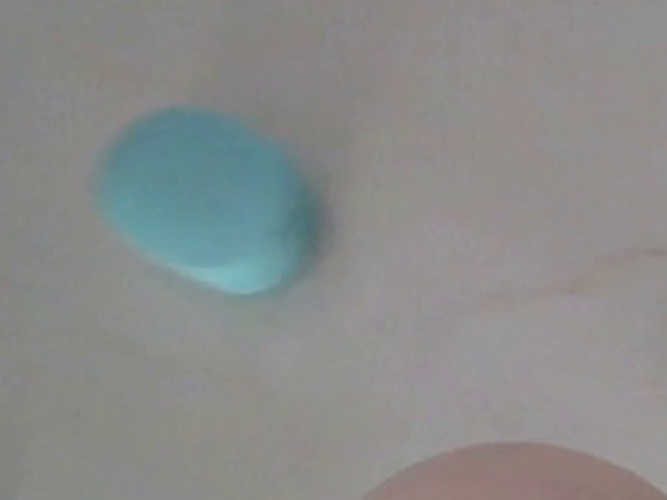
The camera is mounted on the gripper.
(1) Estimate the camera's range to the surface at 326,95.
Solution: 30.0 centimeters
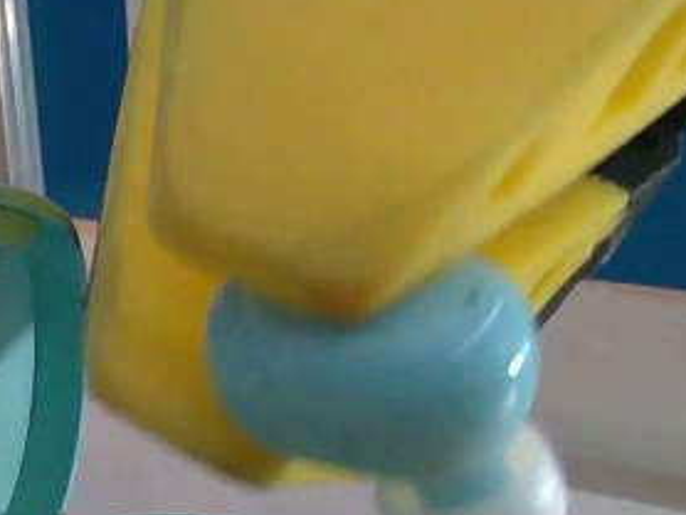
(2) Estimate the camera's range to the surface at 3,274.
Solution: 9.8 centimeters
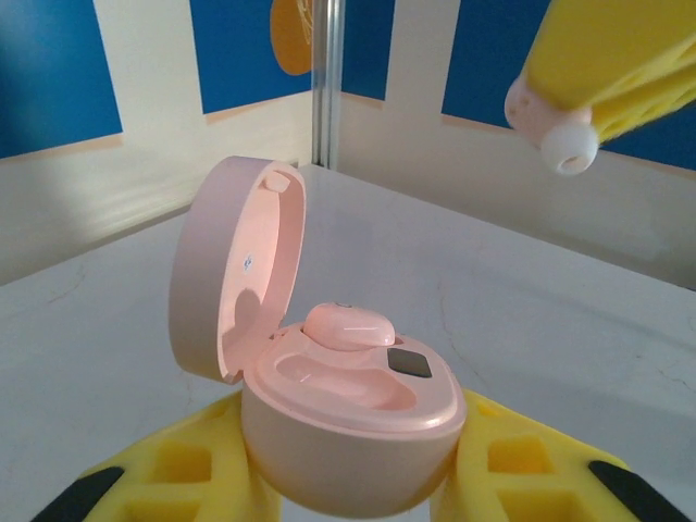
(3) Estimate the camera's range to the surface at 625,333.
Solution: 46.3 centimeters
